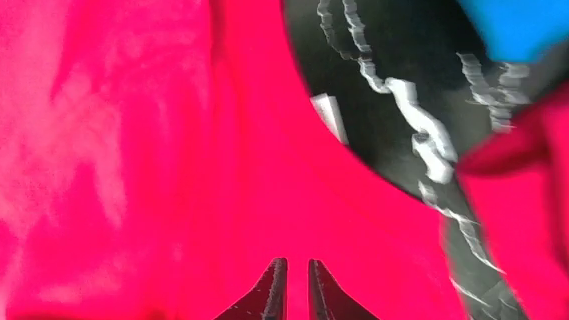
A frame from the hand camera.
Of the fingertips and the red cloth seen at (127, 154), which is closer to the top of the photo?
The red cloth seen at (127, 154) is nearer the top of the photo than the fingertips.
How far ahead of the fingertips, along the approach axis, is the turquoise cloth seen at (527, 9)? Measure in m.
It's 0.055 m.
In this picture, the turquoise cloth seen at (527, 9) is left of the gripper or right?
Easy: right.
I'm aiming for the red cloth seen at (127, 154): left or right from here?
Left.
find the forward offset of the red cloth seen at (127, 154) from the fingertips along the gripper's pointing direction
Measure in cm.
7.0 cm forward.
